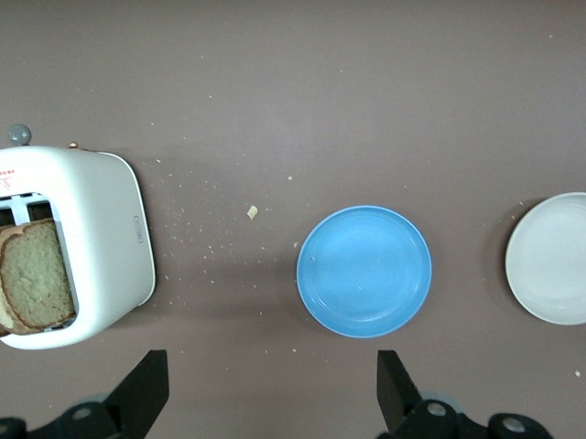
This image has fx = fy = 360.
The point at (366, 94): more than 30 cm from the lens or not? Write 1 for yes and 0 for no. 1
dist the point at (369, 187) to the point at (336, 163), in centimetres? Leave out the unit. 6.1
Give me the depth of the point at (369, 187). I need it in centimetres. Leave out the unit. 53.0
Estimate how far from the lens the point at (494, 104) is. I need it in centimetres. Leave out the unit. 51.8
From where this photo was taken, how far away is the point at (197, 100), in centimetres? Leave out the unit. 51.5
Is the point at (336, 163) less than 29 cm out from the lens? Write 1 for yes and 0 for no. 0
